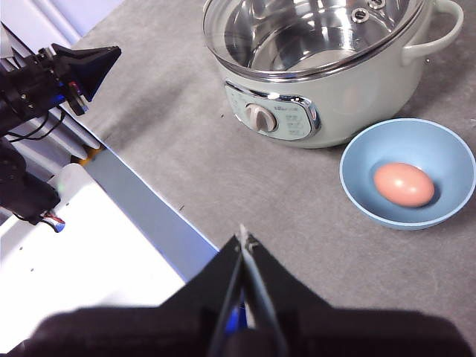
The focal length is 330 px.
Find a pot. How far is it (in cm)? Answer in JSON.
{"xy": [314, 71], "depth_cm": 31.1}
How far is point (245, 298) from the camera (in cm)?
11.6
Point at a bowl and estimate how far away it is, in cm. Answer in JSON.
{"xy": [424, 144], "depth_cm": 35.8}
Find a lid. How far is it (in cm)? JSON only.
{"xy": [265, 39], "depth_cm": 45.7}
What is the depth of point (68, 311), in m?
0.44
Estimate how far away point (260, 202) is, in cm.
42.2
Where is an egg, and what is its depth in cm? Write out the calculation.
Location: (399, 181)
Edges: (396, 204), (411, 165)
Apparent size = √((411 − 396)² + (204 − 165)²) = 42 px
Actual size ≈ 4.4 cm
Depth = focal length × actual size ÷ apparent size = 330 × 4.4 ÷ 42 = 34.6 cm
